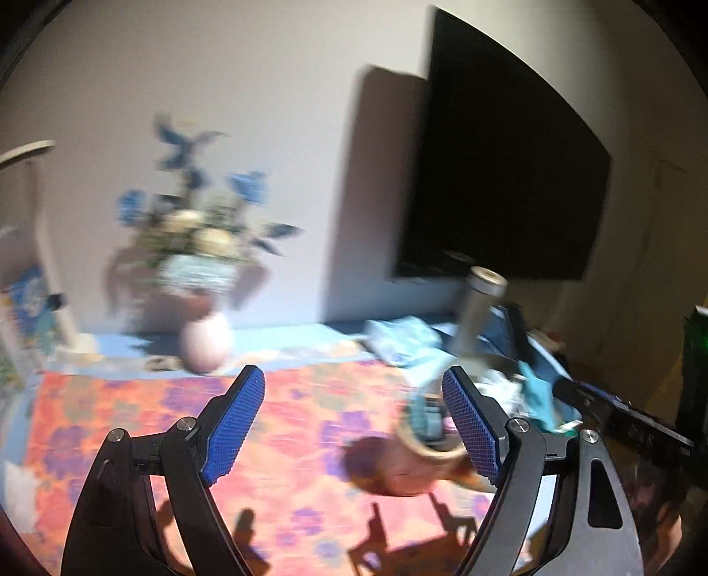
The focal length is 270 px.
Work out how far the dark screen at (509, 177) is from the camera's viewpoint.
47.8 centimeters
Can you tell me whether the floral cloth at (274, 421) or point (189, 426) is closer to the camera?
Point (189, 426)
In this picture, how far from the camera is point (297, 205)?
47.5 centimeters
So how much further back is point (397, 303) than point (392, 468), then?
40.2 centimeters
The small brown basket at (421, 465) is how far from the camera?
24.7 centimeters
